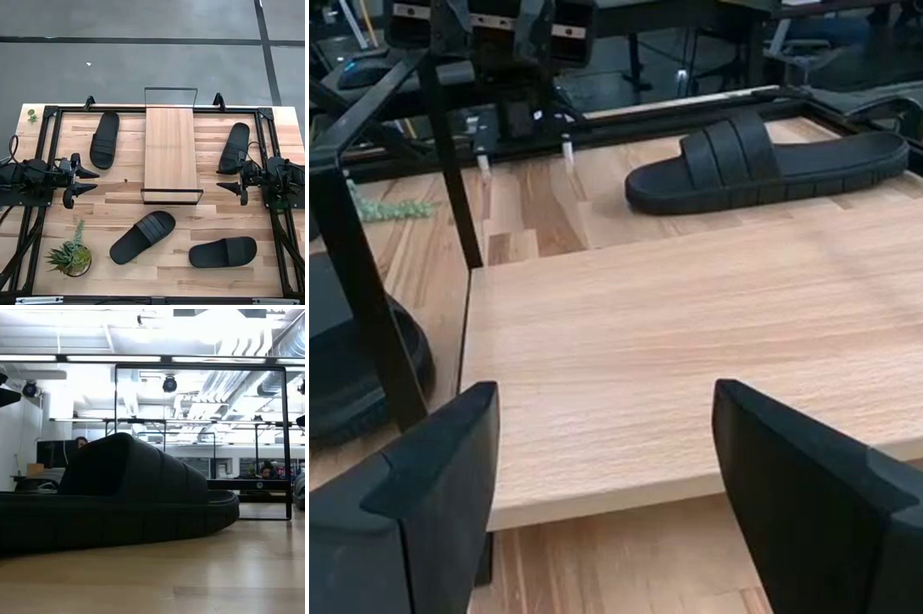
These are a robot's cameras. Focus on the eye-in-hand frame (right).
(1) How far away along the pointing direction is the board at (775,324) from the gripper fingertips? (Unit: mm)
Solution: around 165 mm
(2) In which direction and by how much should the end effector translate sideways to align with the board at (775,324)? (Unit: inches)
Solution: right by 3.8 in
